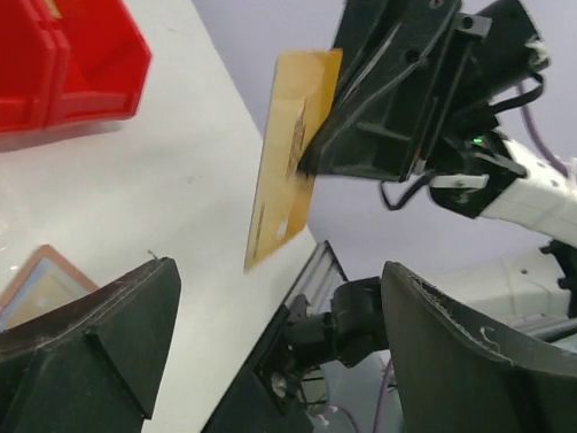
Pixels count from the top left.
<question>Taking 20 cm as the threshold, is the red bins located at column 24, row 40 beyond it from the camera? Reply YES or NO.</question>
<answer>YES</answer>
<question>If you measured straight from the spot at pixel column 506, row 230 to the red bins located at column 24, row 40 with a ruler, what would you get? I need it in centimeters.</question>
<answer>75.0 cm</answer>
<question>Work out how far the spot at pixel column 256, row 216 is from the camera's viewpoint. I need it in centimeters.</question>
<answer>16.9 cm</answer>
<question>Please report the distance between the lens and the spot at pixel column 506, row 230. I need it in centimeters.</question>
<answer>78.1 cm</answer>
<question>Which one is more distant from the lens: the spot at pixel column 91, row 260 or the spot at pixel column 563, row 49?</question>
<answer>the spot at pixel column 563, row 49</answer>
